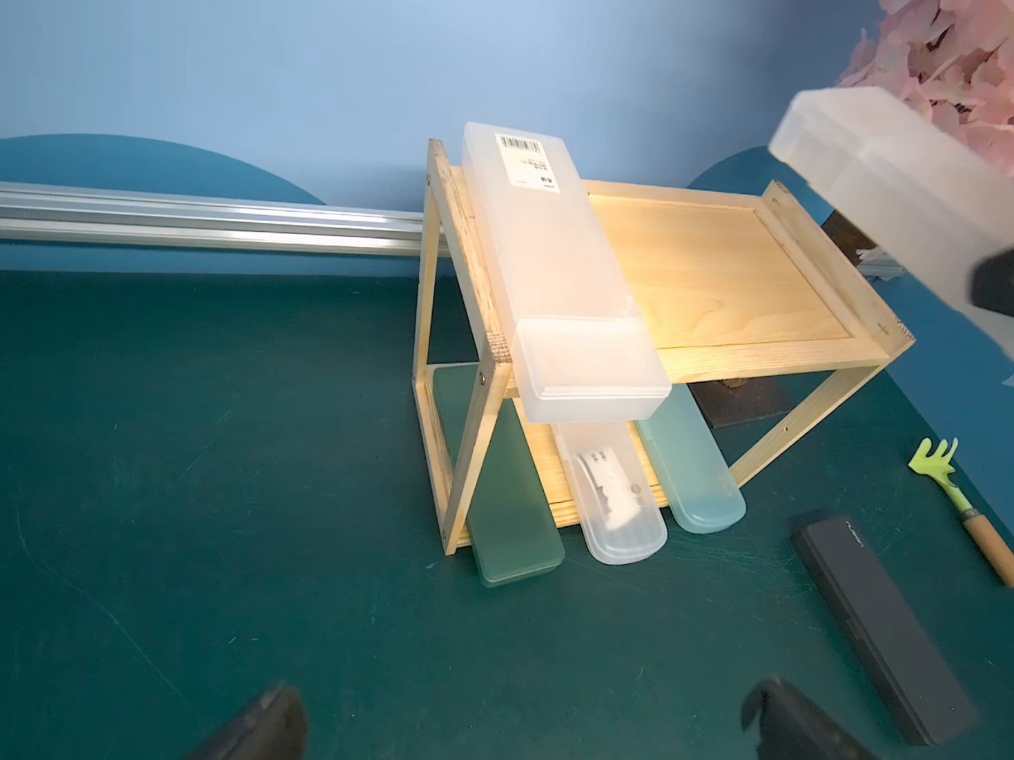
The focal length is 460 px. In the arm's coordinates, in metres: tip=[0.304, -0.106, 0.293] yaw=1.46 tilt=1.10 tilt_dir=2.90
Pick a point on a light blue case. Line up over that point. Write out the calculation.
Light blue case: at (707, 505)
Spot straight below the gripper: (432, 738)
Offset right in the image ≈ 0.226 m
Offset up in the image ≈ 0.166 m
Image right, in the arm's axes = (cos(yaw), sin(yaw)) = (cos(1.46), sin(1.46)) = (0.111, 0.994)
Image up, in the arm's axes = (-sin(yaw), cos(yaw)) = (-0.994, 0.111)
Move = offset right × image right + offset up × image up = 0.226 × (0.111, 0.994) + 0.166 × (-0.994, 0.111) = (-0.140, 0.243) m
Goal = tip + move = (0.304, -0.106) + (-0.140, 0.243) = (0.164, 0.137) m
Distance to move = √((-0.140)² + 0.243²) = 0.280 m
Lined up before the move (within 0.02 m)? 0.280 ≥ 0.02, so no
